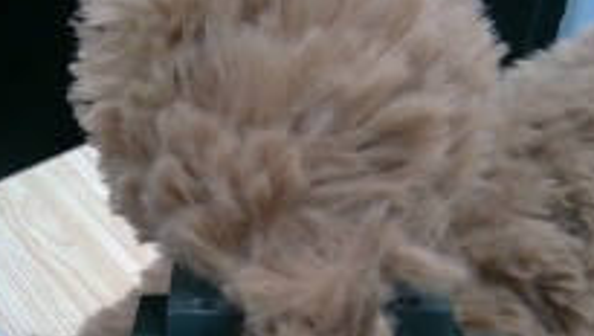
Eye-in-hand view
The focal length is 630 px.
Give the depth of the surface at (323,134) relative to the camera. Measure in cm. It's 8.4 centimetres away.
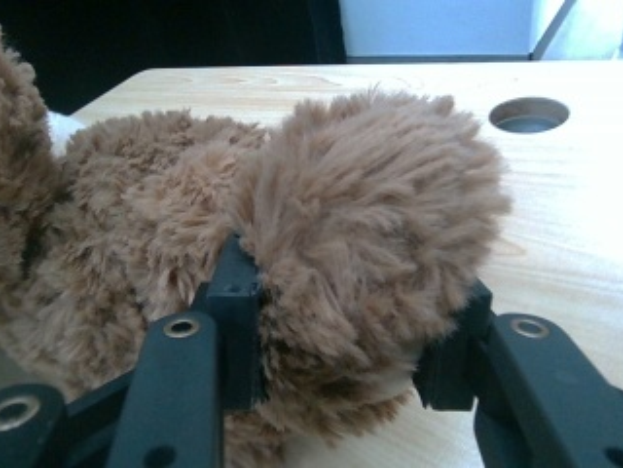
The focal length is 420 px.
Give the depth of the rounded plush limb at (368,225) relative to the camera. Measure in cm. It's 7.8 centimetres away.
